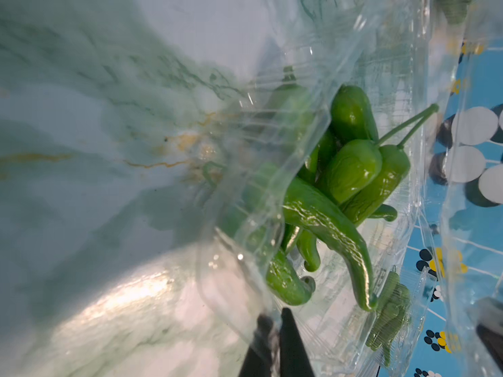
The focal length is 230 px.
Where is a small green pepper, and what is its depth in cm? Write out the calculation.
Pixel: (352, 170)
Edges: (335, 155), (367, 185)
Span in pixels = sqrt((367 - 335)^2 + (185 - 155)^2) = 44 px
Real span: about 2.3 cm
Depth = focal length * real span / span in pixels = 230 * 2.3 / 44 = 12.0 cm
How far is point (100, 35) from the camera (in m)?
0.066
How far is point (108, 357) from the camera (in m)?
0.089
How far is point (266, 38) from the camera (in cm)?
10.9
